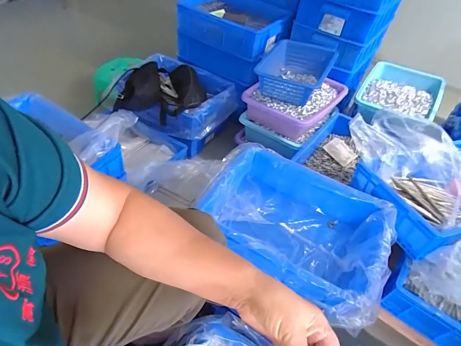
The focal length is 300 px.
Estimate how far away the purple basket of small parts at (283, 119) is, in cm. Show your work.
Edges: (242, 98), (347, 92)
Physical span ≈ 41.5 cm
Span in the image = √((347 - 242)² + (98 - 92)²) = 105 px
Depth = focal length · physical span / span in the image = 300 · 41.5 / 105 = 118.6 cm
